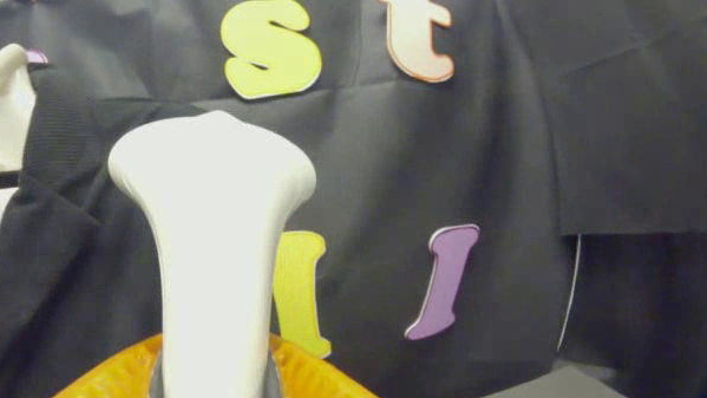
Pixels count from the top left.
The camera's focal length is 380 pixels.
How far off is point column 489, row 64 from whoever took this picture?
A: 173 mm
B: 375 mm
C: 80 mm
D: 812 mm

D

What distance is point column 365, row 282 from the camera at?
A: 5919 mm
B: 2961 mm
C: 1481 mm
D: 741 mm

D

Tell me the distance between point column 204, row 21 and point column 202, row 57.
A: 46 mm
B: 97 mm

B

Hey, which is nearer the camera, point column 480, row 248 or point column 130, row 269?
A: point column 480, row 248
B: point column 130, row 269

B

